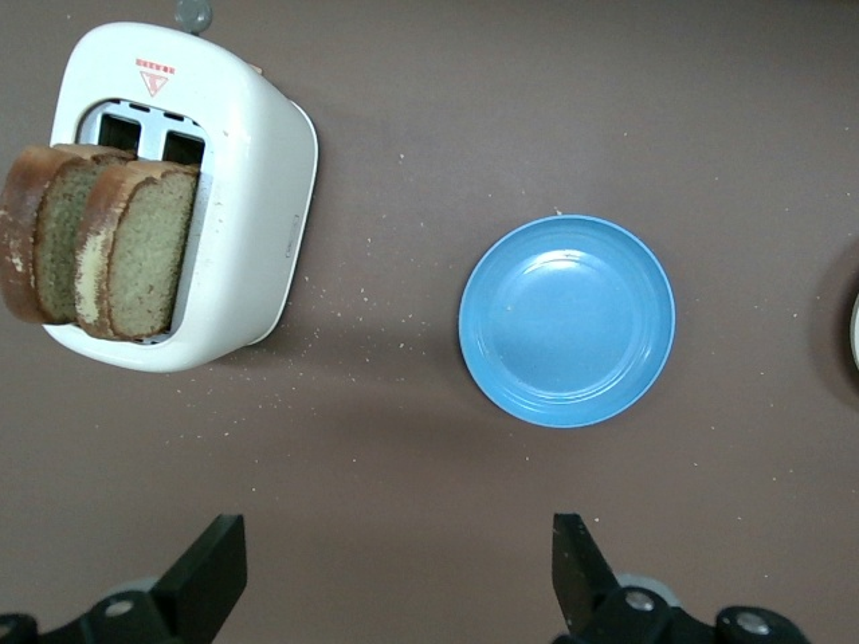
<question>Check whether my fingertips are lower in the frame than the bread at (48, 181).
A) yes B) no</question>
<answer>A</answer>
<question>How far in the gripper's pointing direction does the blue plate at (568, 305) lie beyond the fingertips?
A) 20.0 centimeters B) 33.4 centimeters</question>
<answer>B</answer>
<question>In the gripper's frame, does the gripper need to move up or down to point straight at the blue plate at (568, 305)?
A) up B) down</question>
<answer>A</answer>
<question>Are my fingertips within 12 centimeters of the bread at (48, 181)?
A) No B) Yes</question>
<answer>A</answer>
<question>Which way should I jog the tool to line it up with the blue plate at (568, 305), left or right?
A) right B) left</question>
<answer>A</answer>
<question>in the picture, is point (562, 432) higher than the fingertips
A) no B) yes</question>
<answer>B</answer>
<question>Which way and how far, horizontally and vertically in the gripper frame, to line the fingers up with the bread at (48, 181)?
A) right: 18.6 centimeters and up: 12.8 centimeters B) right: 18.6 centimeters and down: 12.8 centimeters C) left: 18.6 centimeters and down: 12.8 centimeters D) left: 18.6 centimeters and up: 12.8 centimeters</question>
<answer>D</answer>
